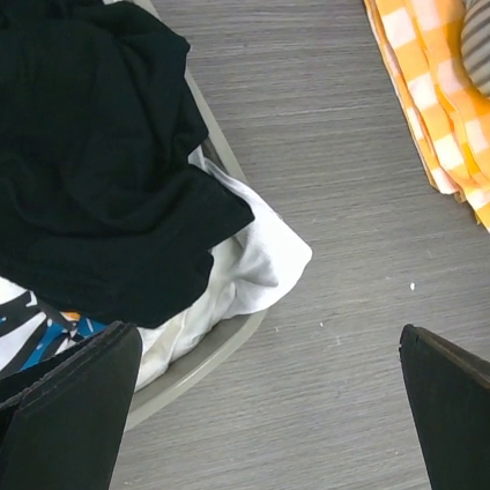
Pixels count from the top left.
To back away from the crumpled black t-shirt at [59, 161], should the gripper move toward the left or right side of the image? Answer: right
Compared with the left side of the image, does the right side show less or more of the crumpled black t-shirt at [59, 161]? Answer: less
